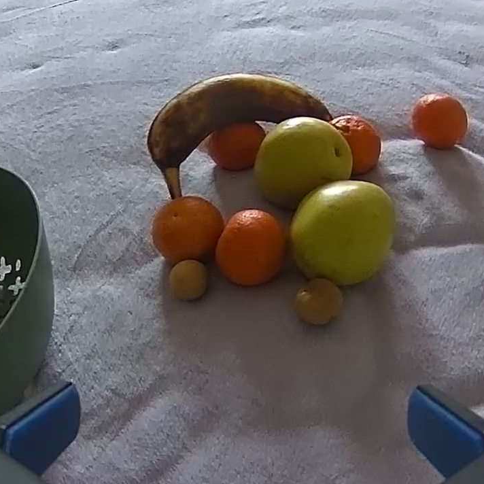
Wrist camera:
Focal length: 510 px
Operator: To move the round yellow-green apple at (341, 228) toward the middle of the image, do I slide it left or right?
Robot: Left
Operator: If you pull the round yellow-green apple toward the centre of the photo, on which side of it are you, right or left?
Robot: Left
